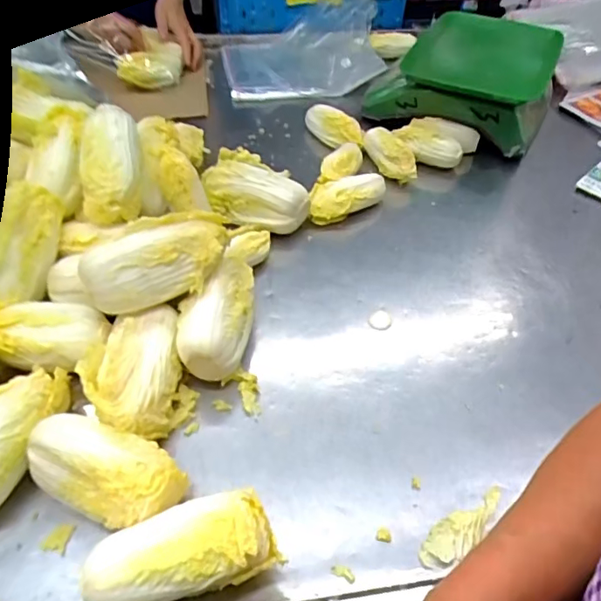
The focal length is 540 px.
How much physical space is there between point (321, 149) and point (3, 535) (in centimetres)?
72.2

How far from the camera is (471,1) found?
111.7 cm

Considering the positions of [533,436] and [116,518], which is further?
[533,436]

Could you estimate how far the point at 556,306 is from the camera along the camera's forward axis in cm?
66.4

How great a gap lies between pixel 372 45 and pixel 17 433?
3.372 ft

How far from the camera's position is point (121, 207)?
641 mm

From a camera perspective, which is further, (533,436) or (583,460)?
(533,436)

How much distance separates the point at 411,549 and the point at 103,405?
305mm

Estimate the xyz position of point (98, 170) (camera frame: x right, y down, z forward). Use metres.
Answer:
(-0.237, -0.152, 0.630)

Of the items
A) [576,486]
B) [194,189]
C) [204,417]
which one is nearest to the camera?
[576,486]

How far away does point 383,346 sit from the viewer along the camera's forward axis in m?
0.627

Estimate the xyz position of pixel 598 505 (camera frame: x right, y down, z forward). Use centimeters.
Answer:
(16.6, 11.4, 29.8)

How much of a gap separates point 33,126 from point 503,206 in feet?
2.185

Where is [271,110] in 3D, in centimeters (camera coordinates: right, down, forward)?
(-5.7, -36.9, 104.2)

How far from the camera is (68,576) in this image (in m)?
0.441

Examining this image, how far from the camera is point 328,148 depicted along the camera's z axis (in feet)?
3.026

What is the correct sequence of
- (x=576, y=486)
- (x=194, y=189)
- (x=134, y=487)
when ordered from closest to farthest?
(x=576, y=486) → (x=134, y=487) → (x=194, y=189)

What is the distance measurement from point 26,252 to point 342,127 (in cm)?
53.0

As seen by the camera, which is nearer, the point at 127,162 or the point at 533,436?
the point at 533,436

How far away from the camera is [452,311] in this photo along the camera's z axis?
649mm

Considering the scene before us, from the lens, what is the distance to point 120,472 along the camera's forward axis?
42.9cm

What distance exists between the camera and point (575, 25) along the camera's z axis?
1.057 meters

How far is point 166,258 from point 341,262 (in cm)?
25.7
